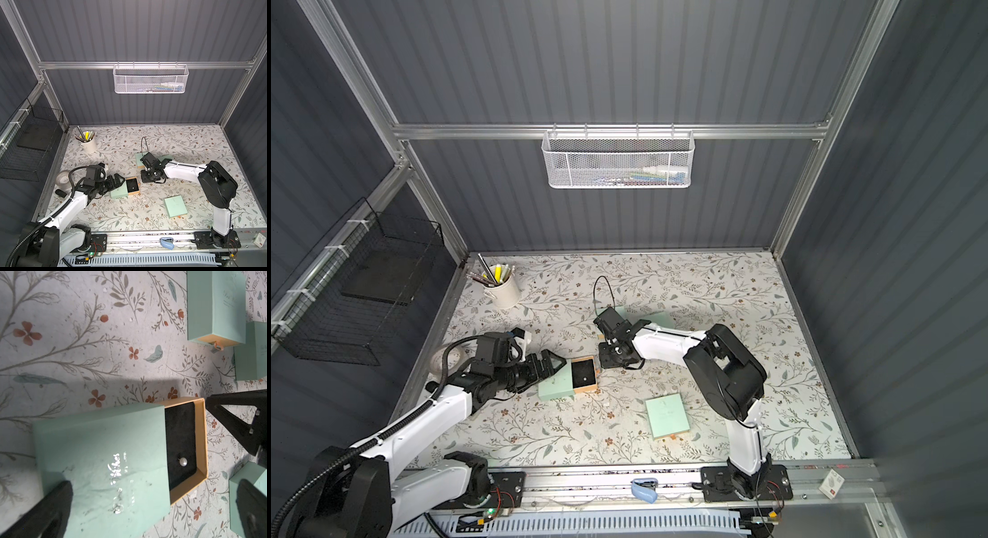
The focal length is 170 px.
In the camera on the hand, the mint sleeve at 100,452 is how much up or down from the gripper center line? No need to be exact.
13 mm up

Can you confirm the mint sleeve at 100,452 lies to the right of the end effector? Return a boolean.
false

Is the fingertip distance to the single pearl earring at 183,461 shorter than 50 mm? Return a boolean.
false

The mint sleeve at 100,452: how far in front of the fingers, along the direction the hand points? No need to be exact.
13 mm

